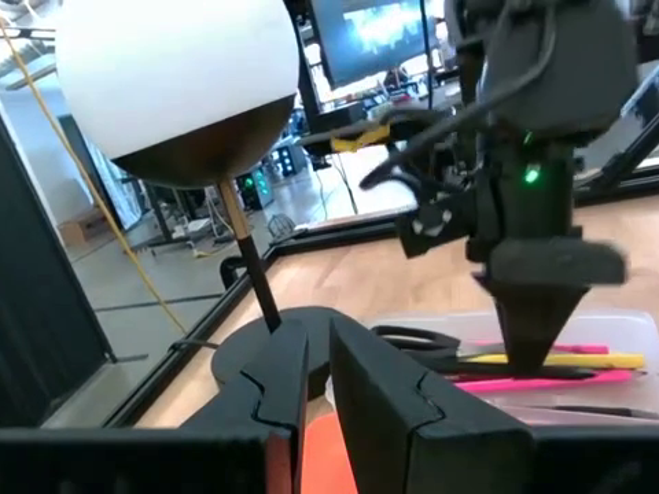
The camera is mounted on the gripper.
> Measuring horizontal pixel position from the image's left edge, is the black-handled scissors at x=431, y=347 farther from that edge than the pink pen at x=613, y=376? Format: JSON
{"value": "no"}
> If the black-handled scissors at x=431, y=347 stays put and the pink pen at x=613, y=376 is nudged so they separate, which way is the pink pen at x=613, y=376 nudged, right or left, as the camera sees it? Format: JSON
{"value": "right"}
